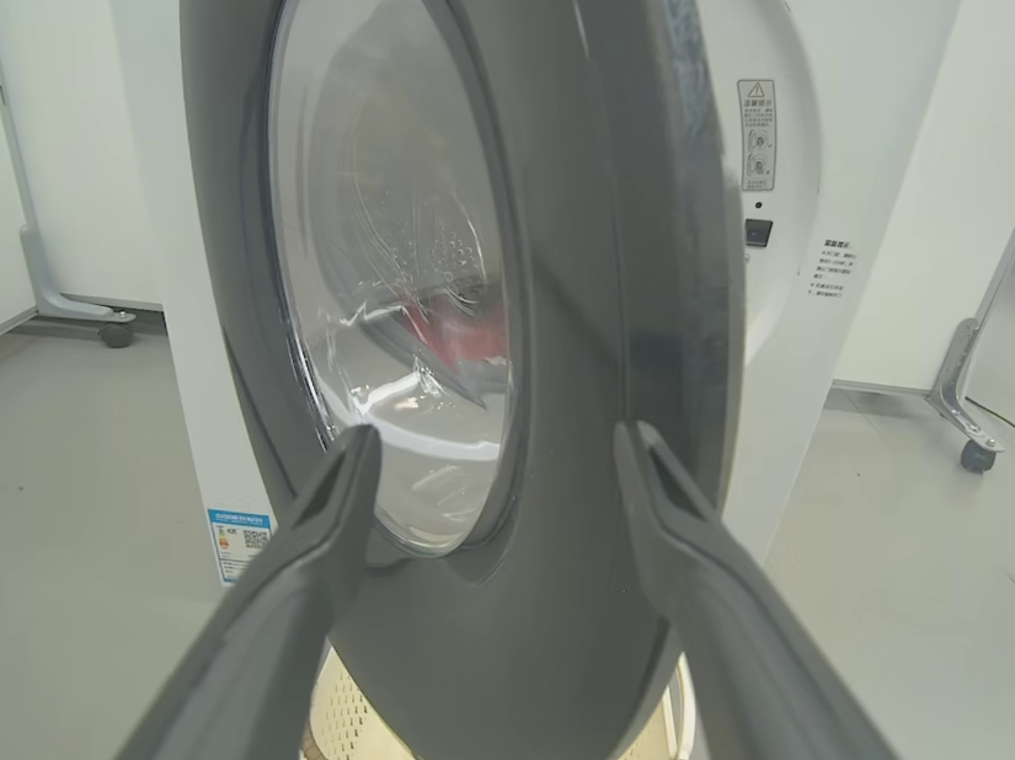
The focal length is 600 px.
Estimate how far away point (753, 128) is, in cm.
41.5
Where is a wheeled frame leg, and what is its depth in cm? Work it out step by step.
Position in the image: (981, 449)
Edges: (950, 343), (973, 471)
Size in pixels = √((973 − 950)² + (471 − 343)²) = 130 px
Real size ≈ 24.1 cm
Distance = focal length × real size / size in pixels = 600 × 24.1 / 130 = 111.2 cm
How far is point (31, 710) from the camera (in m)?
0.484
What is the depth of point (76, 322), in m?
1.018
